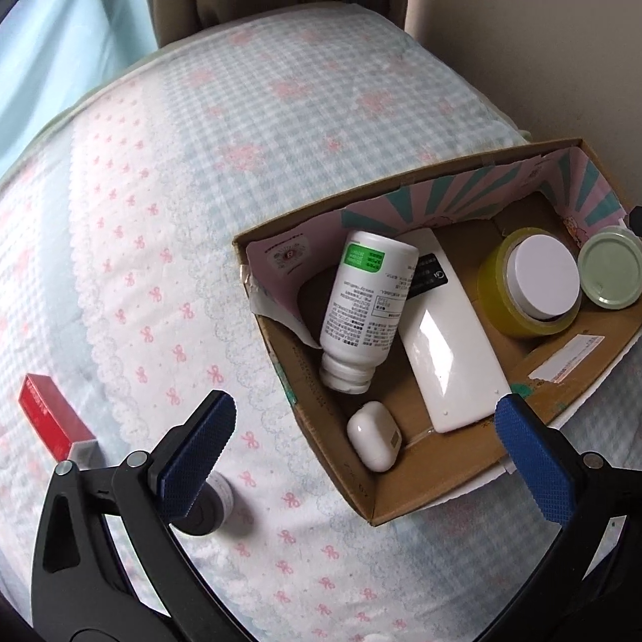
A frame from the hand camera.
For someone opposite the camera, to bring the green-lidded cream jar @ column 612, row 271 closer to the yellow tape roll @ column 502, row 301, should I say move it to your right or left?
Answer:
right
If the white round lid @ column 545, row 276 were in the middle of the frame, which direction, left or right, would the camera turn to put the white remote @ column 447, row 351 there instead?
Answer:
left
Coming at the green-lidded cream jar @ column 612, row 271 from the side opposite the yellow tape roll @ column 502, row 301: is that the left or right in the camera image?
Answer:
right
